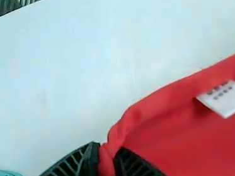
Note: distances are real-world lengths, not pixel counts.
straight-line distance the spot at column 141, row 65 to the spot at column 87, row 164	187 millimeters.
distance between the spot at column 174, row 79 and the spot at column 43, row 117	142 millimeters.
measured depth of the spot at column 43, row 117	302 millimeters.
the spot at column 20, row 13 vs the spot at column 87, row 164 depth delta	268 millimeters.
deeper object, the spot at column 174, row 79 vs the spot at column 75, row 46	The spot at column 75, row 46.
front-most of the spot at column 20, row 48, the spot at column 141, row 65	The spot at column 141, row 65.
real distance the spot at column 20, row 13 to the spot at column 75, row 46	108 millimeters.
